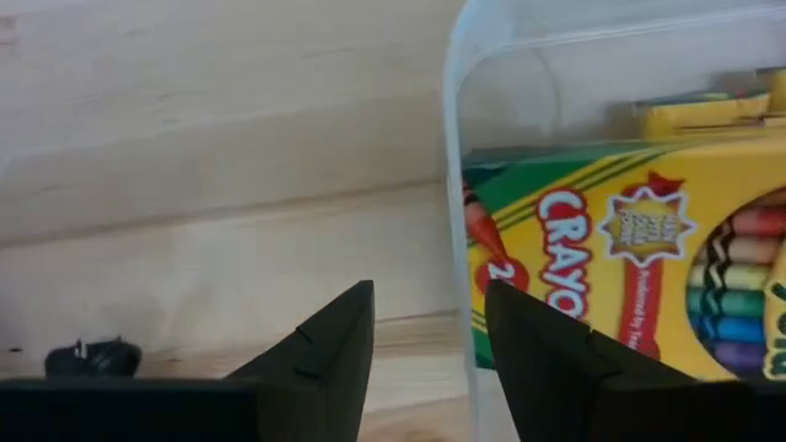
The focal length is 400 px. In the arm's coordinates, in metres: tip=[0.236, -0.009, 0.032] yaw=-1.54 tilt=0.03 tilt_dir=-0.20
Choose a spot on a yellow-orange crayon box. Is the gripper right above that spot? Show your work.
Yellow-orange crayon box: pixel (640, 225)
Where the gripper would land: (421, 233)
Gap right in the image ≈ 0.062 m
Gap up in the image ≈ 0.016 m
Image right, in the arm's axes = (cos(yaw), sin(yaw)) = (cos(-1.54), sin(-1.54)) = (0.031, -1.000)
Image up, in the arm's axes = (-sin(yaw), cos(yaw)) = (1.000, 0.031)
Move = gap right × image right + gap up × image up = 0.062 × (0.031, -1.000) + 0.016 × (1.000, 0.031) = (0.018, -0.062) m
New position = tip + move = (0.236, -0.009) + (0.018, -0.062) = (0.254, -0.071) m
Distance to move = √(0.018² + (-0.062)²) = 0.065 m
Lined up (within 0.02 m)? 0.065 ≥ 0.02, so no
